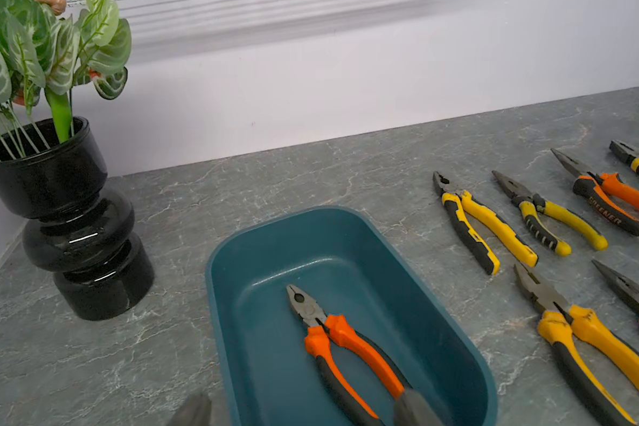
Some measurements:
<question>Compared with the black vase, which side edge of the frame is the yellow-handled pliers at (460, 204) farther from, right or left?</question>
<answer>Left</answer>
<question>Reading the image line by line, starting at the top like a page of text, which of the yellow-handled pliers at (460, 204) or the orange-handled pliers at (327, 327) comes later?</question>
<answer>The orange-handled pliers</answer>
<question>If the wrist turned the camera away from the black vase, would it be turning right or left?</question>
<answer>Right</answer>
<question>Would a line sliding down from the top of the photo reach the orange-handled pliers at (327, 327) before the black vase?</question>
<answer>No</answer>
<question>With the camera looking straight north, which compass direction, west or east, leads from the orange-handled pliers at (327, 327) toward the yellow-handled pliers at (460, 204)?</question>
<answer>East</answer>
